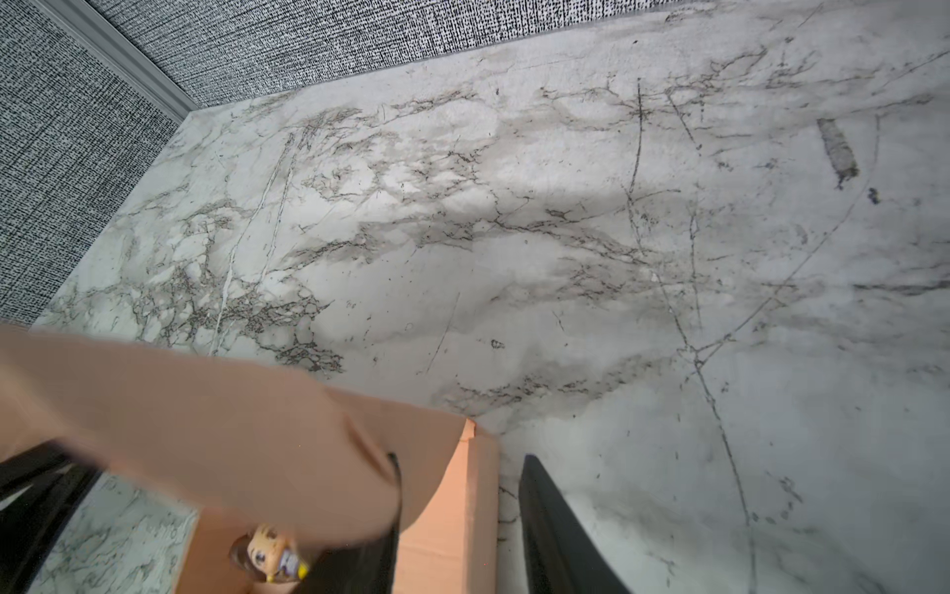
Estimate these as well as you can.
1. How far past the fingertips, in the pointing direction, is the small doll figurine at pixel column 262, row 551, in centimetres?
4.0
2. The small doll figurine at pixel column 262, row 551 is on the left or the right of the end effector?
left
